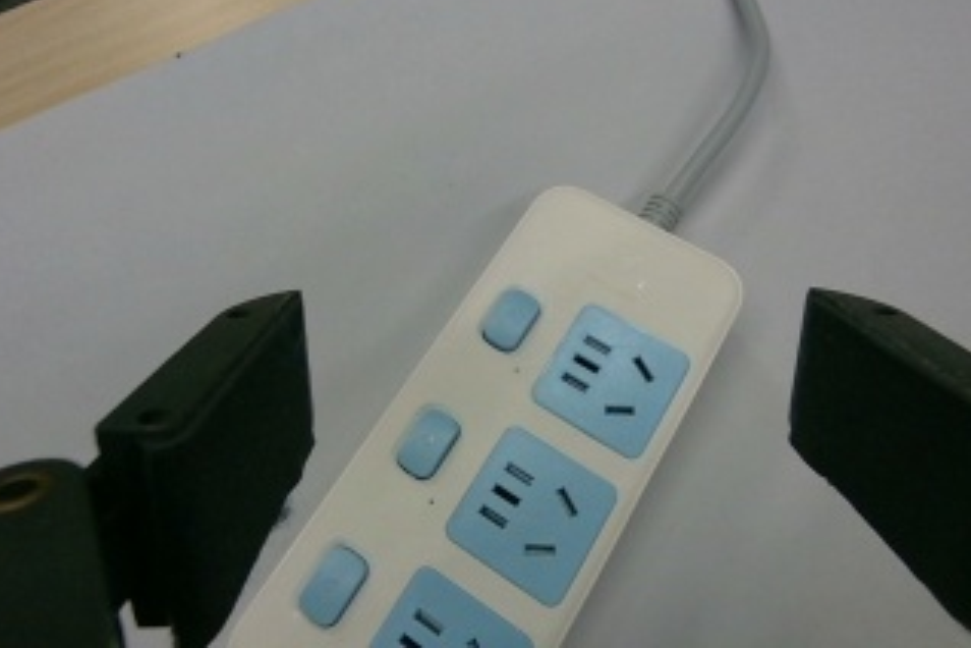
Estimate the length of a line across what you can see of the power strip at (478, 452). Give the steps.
Actual size ≈ 6.9 cm
Edge pixels: (398, 397), (611, 545)
Apparent size = sqrt((611 - 398)^2 + (545 - 397)^2) = 259 px
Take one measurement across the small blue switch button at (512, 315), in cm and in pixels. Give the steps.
Actual size ≈ 1.8 cm
Edge pixels: (493, 347), (525, 295)
Apparent size = sqrt((525 - 493)^2 + (347 - 295)^2) = 61 px
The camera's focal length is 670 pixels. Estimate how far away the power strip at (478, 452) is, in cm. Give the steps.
Depth = focal length * actual size / apparent size = 670 * 6.9 / 259 = 17.8 cm
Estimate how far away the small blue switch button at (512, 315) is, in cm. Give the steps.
Depth = focal length * actual size / apparent size = 670 * 1.8 / 61 = 19.8 cm
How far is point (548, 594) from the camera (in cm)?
16.3
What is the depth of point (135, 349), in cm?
22.6
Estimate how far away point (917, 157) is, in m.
0.249
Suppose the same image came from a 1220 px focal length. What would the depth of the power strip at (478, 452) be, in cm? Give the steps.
Depth = focal length * actual size / apparent size = 1220 * 6.9 / 259 = 32.5 cm
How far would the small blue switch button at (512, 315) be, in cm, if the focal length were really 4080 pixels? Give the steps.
Depth = focal length * actual size / apparent size = 4080 * 1.8 / 61 = 120.4 cm
